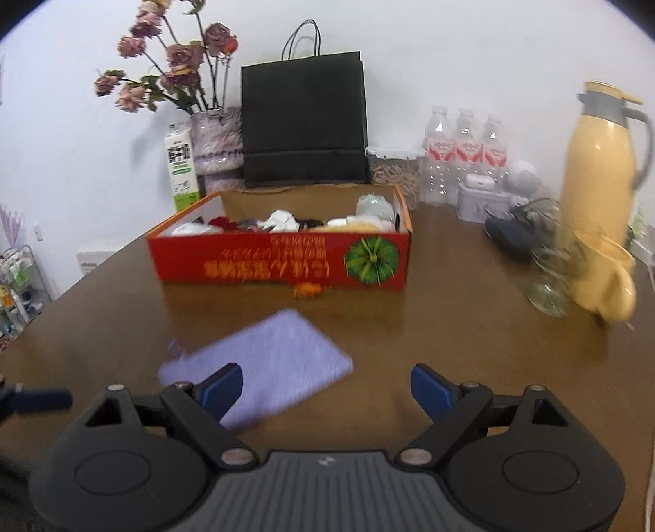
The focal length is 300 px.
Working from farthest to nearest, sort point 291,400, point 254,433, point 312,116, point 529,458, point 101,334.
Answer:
point 312,116 → point 101,334 → point 291,400 → point 254,433 → point 529,458

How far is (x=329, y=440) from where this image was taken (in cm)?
18.5

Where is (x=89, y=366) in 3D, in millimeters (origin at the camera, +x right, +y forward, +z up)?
(-250, 240, -74)

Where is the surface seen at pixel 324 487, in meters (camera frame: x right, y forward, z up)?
(-0.001, 0.048, -0.035)

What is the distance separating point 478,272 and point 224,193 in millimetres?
452

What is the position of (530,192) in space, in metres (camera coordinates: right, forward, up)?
(0.443, 0.533, 0.225)

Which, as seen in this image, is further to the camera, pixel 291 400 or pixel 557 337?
pixel 557 337

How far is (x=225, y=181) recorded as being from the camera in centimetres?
62.2

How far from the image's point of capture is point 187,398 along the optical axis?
3.09 inches

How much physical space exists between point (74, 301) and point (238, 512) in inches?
19.53

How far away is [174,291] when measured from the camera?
14.05 inches

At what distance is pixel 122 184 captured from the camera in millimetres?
790

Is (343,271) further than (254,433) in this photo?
Yes

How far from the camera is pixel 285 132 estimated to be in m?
0.539

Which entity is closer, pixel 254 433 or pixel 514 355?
pixel 254 433

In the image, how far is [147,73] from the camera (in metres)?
0.574

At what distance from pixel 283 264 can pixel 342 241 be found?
0.071 meters

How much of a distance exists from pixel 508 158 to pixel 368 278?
50.1 centimetres

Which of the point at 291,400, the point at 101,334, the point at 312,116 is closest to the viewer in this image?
the point at 291,400

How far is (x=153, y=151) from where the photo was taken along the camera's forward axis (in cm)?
71.4

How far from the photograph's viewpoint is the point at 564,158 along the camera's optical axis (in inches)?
20.01

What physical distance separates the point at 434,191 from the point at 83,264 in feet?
4.542

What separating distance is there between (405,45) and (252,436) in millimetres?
724
